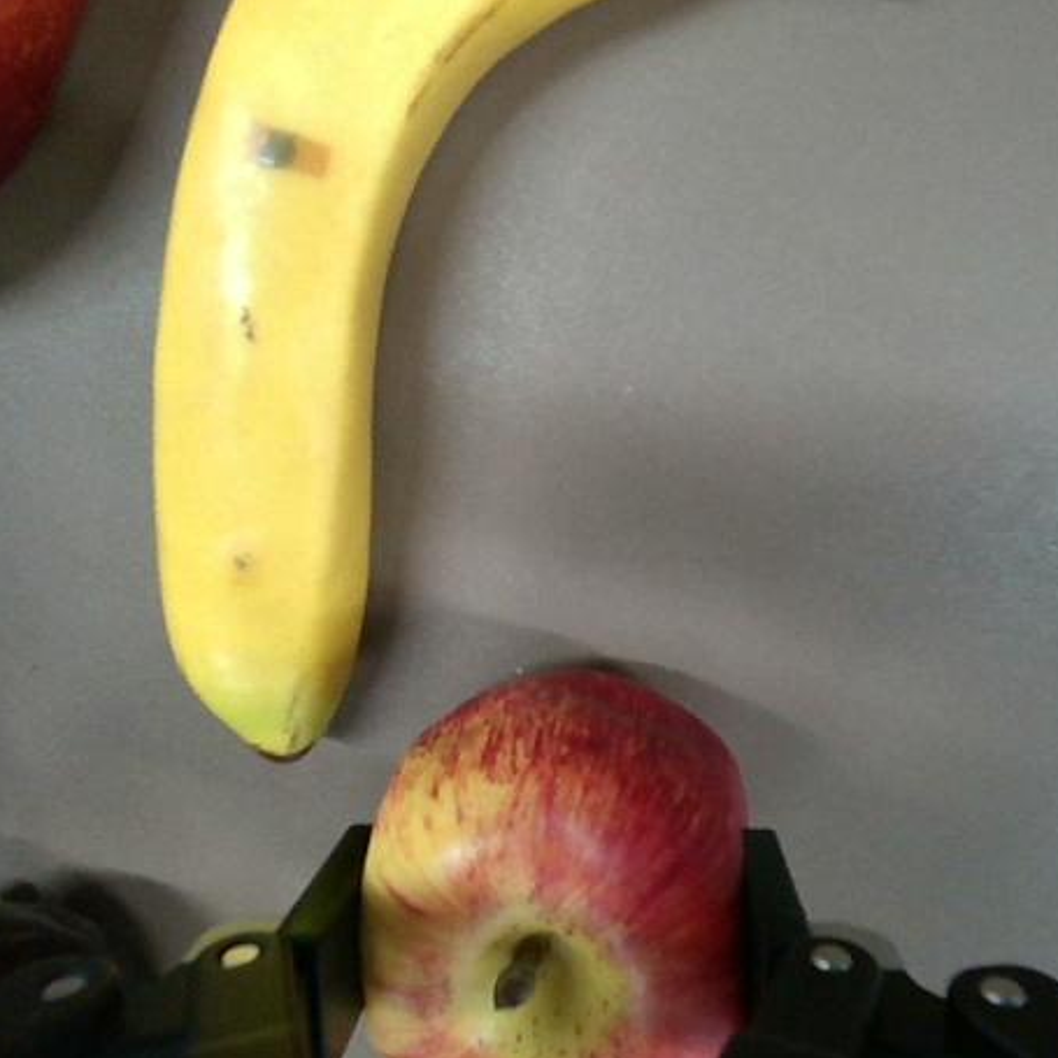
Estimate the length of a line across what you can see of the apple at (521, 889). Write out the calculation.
Real size ~ 5.6 cm
Endpoints: (363, 889), (738, 889)
Apparent size = 738 - 363 = 375 px
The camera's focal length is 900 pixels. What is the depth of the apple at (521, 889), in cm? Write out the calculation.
Depth = focal length * real size / apparent size = 900 * 5.6 / 375 = 13.4 cm
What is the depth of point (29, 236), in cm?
17.5
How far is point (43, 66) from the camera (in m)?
0.147
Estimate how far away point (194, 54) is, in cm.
16.8
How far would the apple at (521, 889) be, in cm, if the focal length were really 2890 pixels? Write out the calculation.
Depth = focal length * real size / apparent size = 2890 * 5.6 / 375 = 43.2 cm
